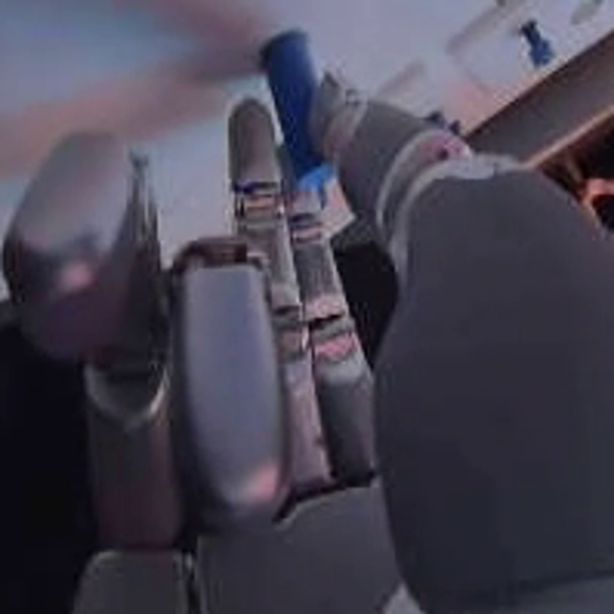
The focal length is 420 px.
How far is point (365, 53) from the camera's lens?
0.543 ft

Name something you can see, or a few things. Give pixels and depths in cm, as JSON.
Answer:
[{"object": "small blue peg", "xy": [291, 91], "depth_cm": 12.0}]

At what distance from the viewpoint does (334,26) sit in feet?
0.463

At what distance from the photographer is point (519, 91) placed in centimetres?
29.6

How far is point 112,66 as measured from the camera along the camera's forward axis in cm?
11.1

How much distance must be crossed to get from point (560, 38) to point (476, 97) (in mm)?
69

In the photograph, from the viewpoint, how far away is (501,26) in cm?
17.4

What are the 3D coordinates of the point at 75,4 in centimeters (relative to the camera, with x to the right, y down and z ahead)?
(-6.2, -5.7, 8.8)

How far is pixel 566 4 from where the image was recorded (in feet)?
0.567

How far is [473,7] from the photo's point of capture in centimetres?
16.0

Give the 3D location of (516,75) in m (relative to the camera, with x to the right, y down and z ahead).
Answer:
(0.146, -0.132, 0.248)

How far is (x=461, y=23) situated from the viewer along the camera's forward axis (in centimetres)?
17.0

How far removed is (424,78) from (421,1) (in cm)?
6.2
